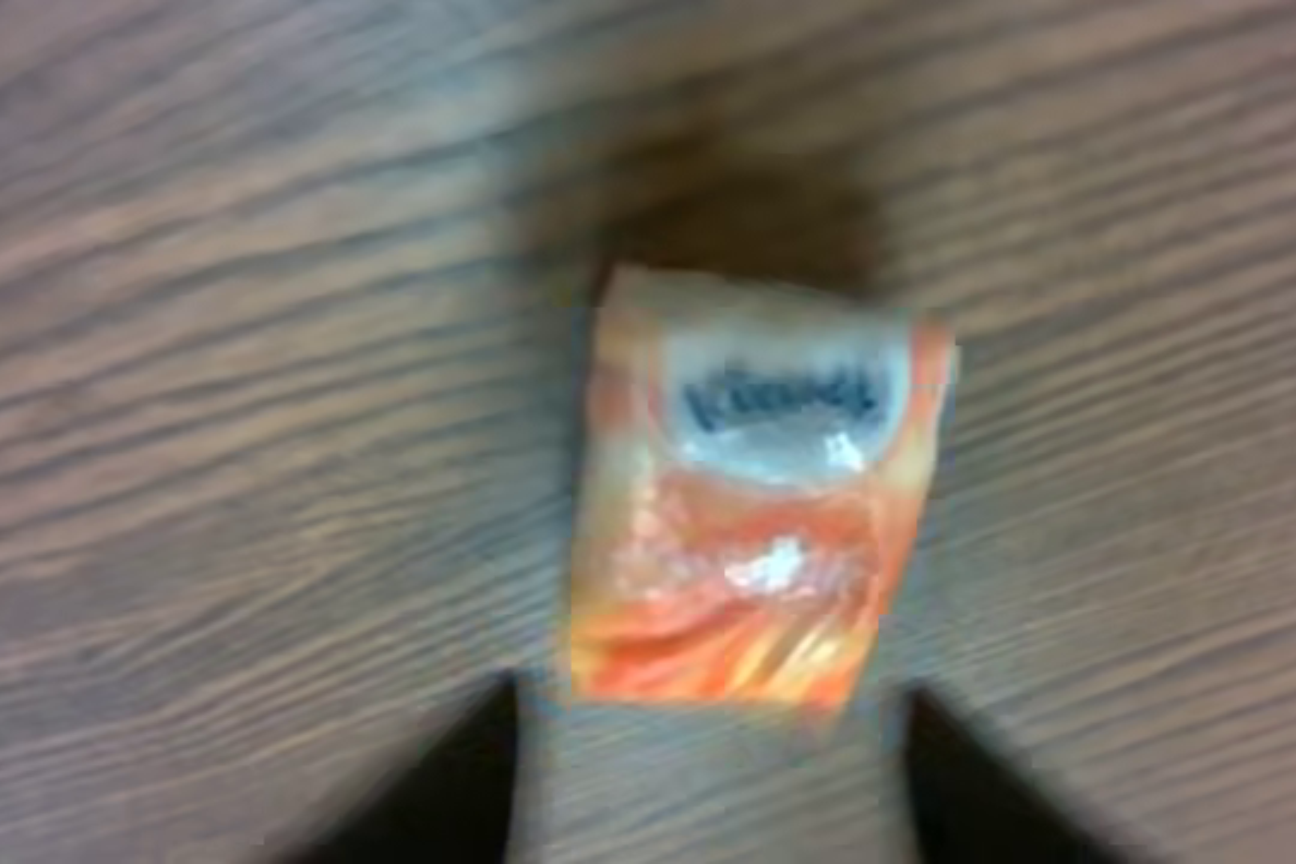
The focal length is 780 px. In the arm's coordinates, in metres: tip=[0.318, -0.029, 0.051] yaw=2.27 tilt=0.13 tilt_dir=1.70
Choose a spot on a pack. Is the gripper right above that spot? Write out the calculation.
Pack: at (754, 490)
Going straight down, the gripper lands at: (704, 621)
Offset right in the picture: about 0.008 m
Offset up in the picture: about 0.020 m
Picture right, in the arm's axes = (cos(yaw), sin(yaw)) = (cos(2.27), sin(2.27)) = (-0.644, 0.765)
Picture up, in the arm's axes = (-sin(yaw), cos(yaw)) = (-0.765, -0.644)
Move = offset right * picture right + offset up * picture up = 0.008 * (-0.644, 0.765) + 0.020 * (-0.765, -0.644) = (-0.020, -0.007) m
Target = tip + move = (0.318, -0.029) + (-0.020, -0.007) = (0.298, -0.036) m
Length of the move = sqrt((-0.020)^2 + (-0.007)^2) = 0.021 m
Lined up (within 0.02 m)? 0.021 >= 0.02, so no
